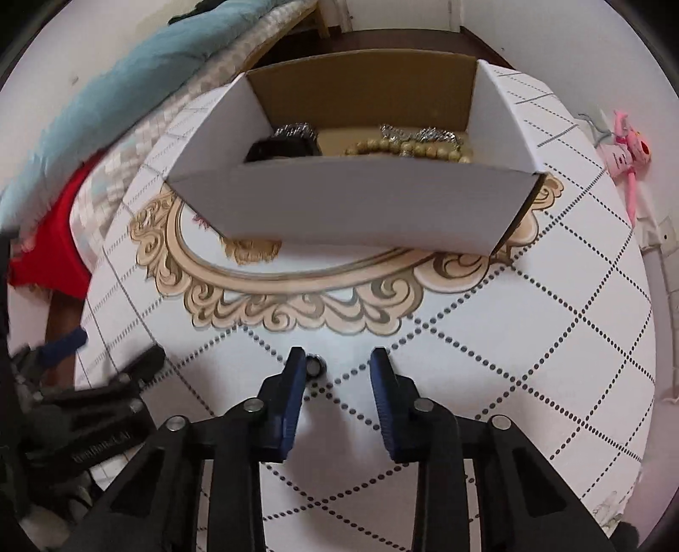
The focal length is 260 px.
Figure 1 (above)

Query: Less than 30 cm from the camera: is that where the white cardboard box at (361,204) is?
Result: yes
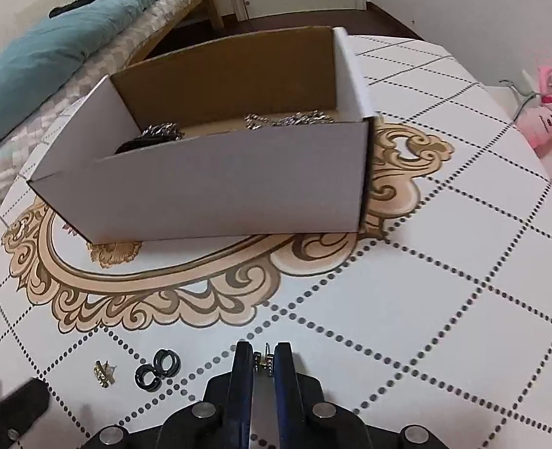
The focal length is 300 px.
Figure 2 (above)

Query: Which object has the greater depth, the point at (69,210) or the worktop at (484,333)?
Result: the point at (69,210)
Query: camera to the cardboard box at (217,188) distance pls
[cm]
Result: 13.2 cm
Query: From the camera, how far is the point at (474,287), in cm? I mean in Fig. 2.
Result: 12.7 cm
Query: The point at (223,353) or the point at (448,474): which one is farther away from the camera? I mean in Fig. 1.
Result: the point at (223,353)
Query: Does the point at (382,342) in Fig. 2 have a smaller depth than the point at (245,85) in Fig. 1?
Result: yes
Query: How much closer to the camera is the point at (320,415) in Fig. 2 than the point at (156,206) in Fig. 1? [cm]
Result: 14.6 cm
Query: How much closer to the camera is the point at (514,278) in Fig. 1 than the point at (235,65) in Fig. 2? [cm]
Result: 6.7 cm
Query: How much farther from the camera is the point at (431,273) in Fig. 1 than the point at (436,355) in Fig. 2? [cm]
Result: 2.5 cm
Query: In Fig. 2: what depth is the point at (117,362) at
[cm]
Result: 13.1 cm
